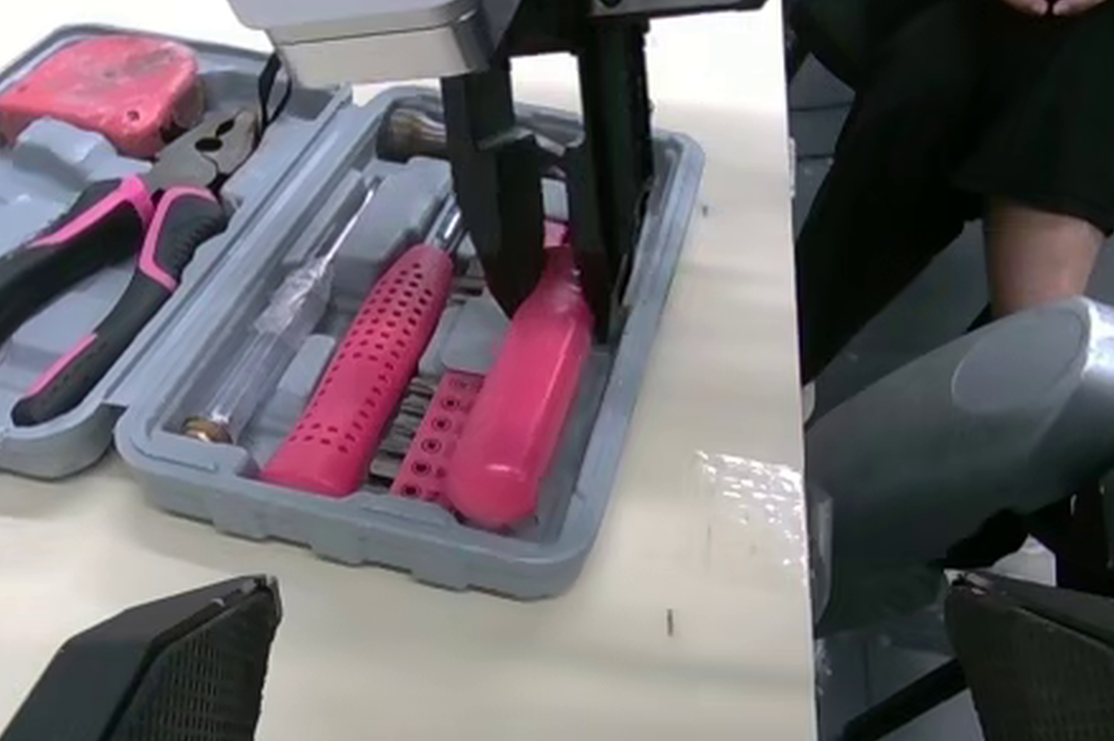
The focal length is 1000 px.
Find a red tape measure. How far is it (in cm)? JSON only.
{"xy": [102, 92], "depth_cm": 34.3}
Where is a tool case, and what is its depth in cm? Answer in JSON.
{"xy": [361, 541], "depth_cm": 22.9}
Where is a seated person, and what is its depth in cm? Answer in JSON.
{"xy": [1049, 59], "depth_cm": 83.4}
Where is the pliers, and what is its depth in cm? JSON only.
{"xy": [26, 280], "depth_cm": 27.9}
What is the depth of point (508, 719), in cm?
21.6
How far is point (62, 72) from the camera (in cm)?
35.0
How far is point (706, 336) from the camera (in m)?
0.304
